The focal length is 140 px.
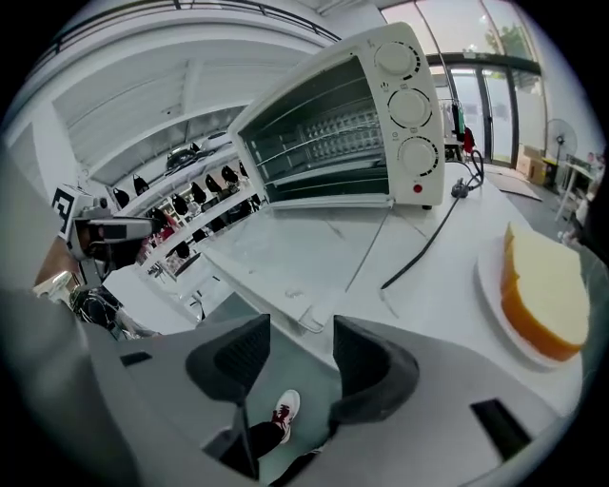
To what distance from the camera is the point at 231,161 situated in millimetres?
1484

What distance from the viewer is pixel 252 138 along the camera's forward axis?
31.8cm

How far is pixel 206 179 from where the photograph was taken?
139.2 cm

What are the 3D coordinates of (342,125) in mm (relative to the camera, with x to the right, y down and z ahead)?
(115, -349, 337)

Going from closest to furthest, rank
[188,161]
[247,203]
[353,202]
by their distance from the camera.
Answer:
[353,202] < [188,161] < [247,203]

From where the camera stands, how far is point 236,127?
0.27m

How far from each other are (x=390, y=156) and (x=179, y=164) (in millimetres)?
1381

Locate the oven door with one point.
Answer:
(271, 257)

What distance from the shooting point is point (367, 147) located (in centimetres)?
33.9

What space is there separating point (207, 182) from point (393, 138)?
6.051 feet

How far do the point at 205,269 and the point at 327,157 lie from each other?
4.476ft

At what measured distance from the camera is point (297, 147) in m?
0.43

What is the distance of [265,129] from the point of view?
31.3 cm

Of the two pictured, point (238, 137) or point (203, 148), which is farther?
point (203, 148)

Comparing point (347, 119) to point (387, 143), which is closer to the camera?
point (387, 143)

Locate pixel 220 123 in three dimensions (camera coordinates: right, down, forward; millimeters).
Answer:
(-887, -1315, 1138)

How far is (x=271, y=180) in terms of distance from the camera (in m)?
0.39

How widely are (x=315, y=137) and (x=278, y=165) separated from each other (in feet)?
0.54
